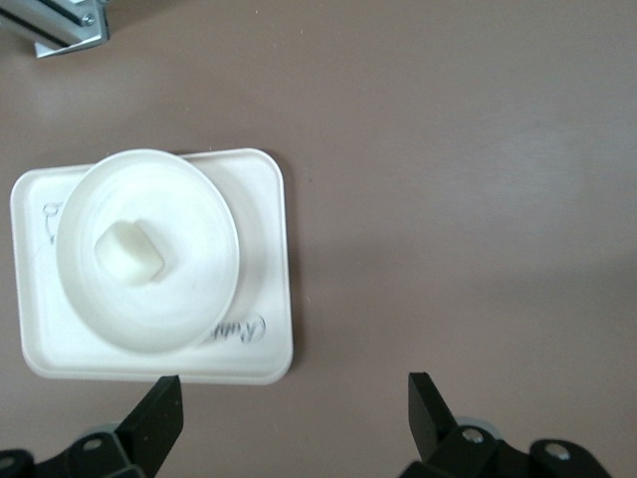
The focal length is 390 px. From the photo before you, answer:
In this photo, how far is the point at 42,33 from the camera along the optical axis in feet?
1.204

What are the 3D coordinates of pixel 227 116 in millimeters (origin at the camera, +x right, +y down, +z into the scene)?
(-89, -119, 367)

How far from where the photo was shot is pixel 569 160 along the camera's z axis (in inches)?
12.25

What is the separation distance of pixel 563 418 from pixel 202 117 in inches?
16.53

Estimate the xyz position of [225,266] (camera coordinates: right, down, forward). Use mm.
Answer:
(-91, 25, 366)

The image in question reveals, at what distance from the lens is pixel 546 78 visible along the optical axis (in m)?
0.312

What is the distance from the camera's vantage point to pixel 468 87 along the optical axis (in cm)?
32.4

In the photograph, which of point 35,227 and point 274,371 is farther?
point 35,227

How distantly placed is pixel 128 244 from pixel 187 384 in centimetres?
15.1

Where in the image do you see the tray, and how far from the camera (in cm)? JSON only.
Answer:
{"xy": [266, 214], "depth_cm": 35.7}

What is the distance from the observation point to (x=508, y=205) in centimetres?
32.2

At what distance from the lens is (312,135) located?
35.2 cm

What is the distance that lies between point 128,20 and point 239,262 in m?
0.269

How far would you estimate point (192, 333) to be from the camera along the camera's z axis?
0.373 metres

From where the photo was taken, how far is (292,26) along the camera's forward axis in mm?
352

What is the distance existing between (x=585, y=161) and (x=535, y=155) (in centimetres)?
3.8

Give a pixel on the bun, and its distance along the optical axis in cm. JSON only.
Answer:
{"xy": [130, 249], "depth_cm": 35.5}

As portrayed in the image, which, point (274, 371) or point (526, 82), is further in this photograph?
point (274, 371)

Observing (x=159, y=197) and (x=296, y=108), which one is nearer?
(x=296, y=108)

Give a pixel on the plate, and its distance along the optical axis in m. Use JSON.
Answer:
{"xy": [194, 285], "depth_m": 0.373}
